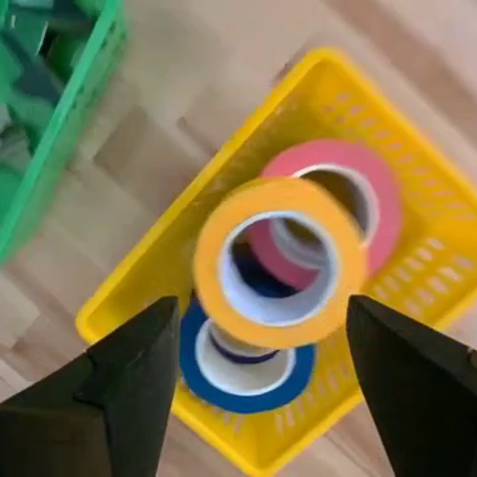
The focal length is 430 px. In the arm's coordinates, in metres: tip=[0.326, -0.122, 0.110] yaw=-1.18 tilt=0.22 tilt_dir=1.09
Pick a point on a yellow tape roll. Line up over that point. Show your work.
Yellow tape roll: pixel (281, 259)
Going straight down, the gripper lands at: (278, 253)
Gap right in the picture ~ 0.001 m
Gap up in the picture ~ -0.002 m
Picture right, in the arm's axes = (cos(yaw), sin(yaw)) = (cos(-1.18), sin(-1.18)) = (0.381, -0.925)
Picture up, in the arm's axes = (-sin(yaw), cos(yaw)) = (0.925, 0.381)
Move = gap right * picture right + gap up * picture up = 0.001 * (0.381, -0.925) + (-0.002) * (0.925, 0.381) = (-0.001, -0.002) m
Target = tip + move = (0.326, -0.122) + (-0.001, -0.002) = (0.325, -0.124) m
Distance to move = sqrt((-0.001)**2 + (-0.002)**2) = 0.002 m
Lined up before the move (within 0.02 m)? 0.002 < 0.02, so yes
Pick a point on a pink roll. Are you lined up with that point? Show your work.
Pink roll: pixel (374, 187)
Going straight down, the gripper lands at: (278, 253)
Gap right in the picture ~ 0.036 m
Gap up in the picture ~ 0.027 m
Picture right, in the arm's axes = (cos(yaw), sin(yaw)) = (cos(-1.18), sin(-1.18)) = (0.381, -0.925)
Picture up, in the arm's axes = (-sin(yaw), cos(yaw)) = (0.925, 0.381)
Move = gap right * picture right + gap up * picture up = 0.036 * (0.381, -0.925) + 0.027 * (0.925, 0.381) = (0.039, -0.023) m
Target = tip + move = (0.326, -0.122) + (0.039, -0.023) = (0.365, -0.145) m
Distance to move = sqrt(0.039**2 + (-0.023)**2) = 0.045 m
Lined up (within 0.02 m)? 0.045 >= 0.02, so no
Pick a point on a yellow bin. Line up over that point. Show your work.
Yellow bin: pixel (433, 266)
Going straight down, the gripper lands at: (278, 253)
Gap right in the picture ~ 0.069 m
Gap up in the picture ~ -0.010 m
Picture right, in the arm's axes = (cos(yaw), sin(yaw)) = (cos(-1.18), sin(-1.18)) = (0.381, -0.925)
Picture up, in the arm's axes = (-sin(yaw), cos(yaw)) = (0.925, 0.381)
Move = gap right * picture right + gap up * picture up = 0.069 * (0.381, -0.925) + (-0.010) * (0.925, 0.381) = (0.017, -0.068) m
Target = tip + move = (0.326, -0.122) + (0.017, -0.068) = (0.343, -0.190) m
Distance to move = sqrt(0.017**2 + (-0.068)**2) = 0.070 m
Lined up before the move (within 0.02 m)? 0.070 >= 0.02, so no
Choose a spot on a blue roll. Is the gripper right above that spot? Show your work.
Blue roll: pixel (241, 371)
Going straight down, the gripper lands at: (278, 253)
Gap right in the picture ~ -0.016 m
Gap up in the picture ~ -0.059 m
Picture right, in the arm's axes = (cos(yaw), sin(yaw)) = (cos(-1.18), sin(-1.18)) = (0.381, -0.925)
Picture up, in the arm's axes = (-sin(yaw), cos(yaw)) = (0.925, 0.381)
Move = gap right * picture right + gap up * picture up = -0.016 * (0.381, -0.925) + (-0.059) * (0.925, 0.381) = (-0.061, -0.008) m
Target = tip + move = (0.326, -0.122) + (-0.061, -0.008) = (0.265, -0.130) m
Distance to move = sqrt((-0.061)**2 + (-0.008)**2) = 0.062 m
Lined up (within 0.02 m)? 0.062 >= 0.02, so no
